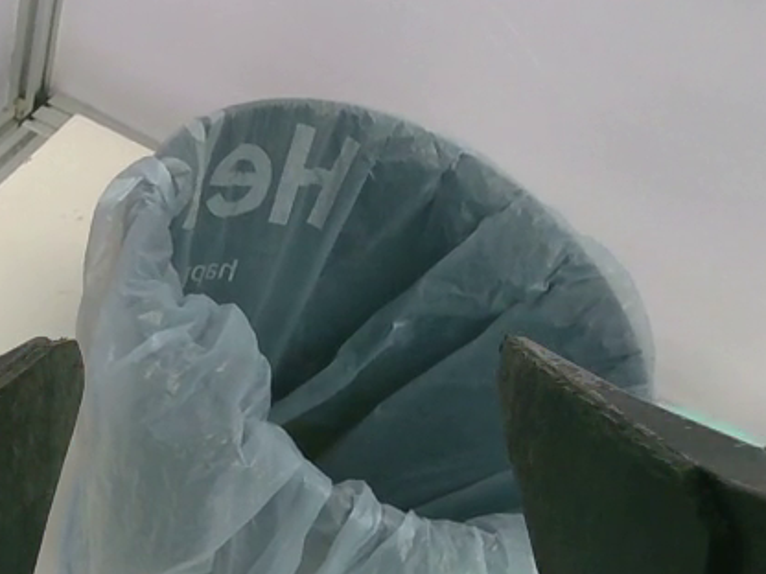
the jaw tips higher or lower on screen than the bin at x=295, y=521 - higher
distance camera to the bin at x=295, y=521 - 220 millimetres
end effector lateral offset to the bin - 4 millimetres right
